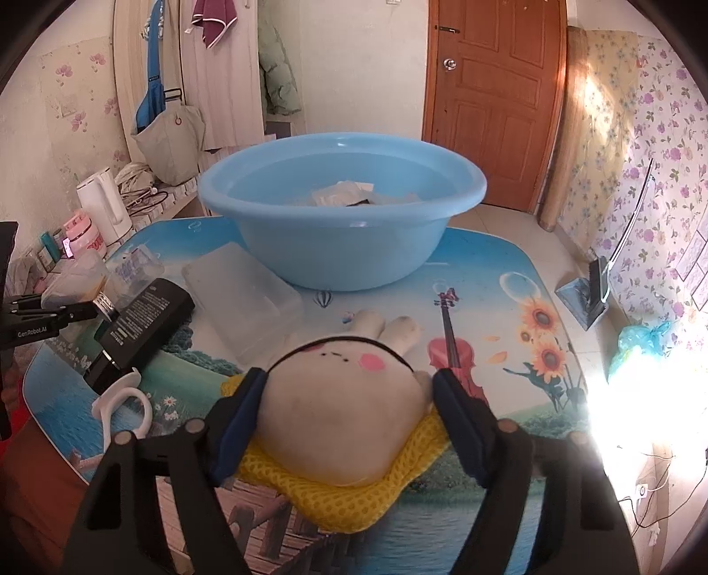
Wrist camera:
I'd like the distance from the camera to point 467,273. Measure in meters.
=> 0.251 meters
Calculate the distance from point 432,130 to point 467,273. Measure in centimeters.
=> 148.2 centimeters
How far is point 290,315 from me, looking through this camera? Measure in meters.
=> 0.180 meters
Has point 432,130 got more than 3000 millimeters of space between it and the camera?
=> no
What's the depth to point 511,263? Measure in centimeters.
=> 26.7 centimeters
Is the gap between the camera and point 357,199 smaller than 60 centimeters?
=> yes
